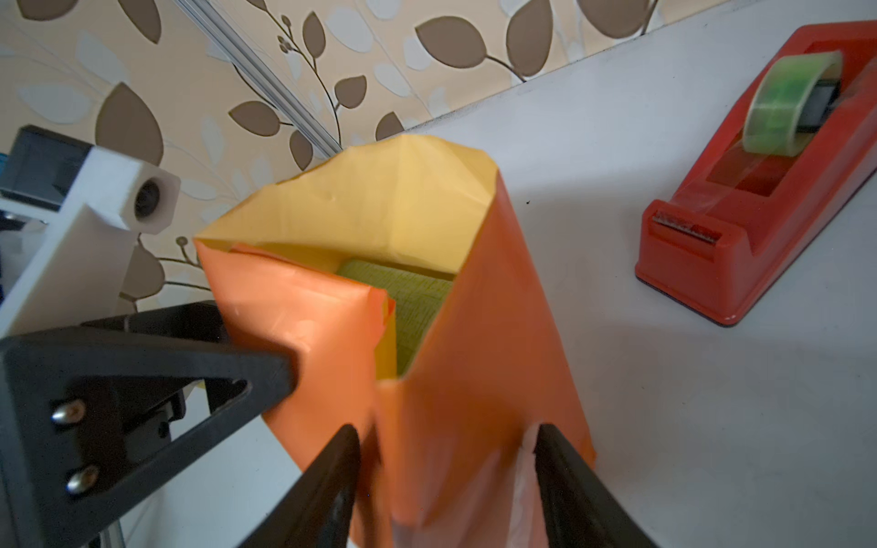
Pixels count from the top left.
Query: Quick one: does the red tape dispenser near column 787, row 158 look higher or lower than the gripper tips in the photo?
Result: higher
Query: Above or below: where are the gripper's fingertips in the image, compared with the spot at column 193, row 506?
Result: above
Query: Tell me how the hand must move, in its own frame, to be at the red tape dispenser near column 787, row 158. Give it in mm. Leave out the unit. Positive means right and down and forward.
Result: 179, -63, 103
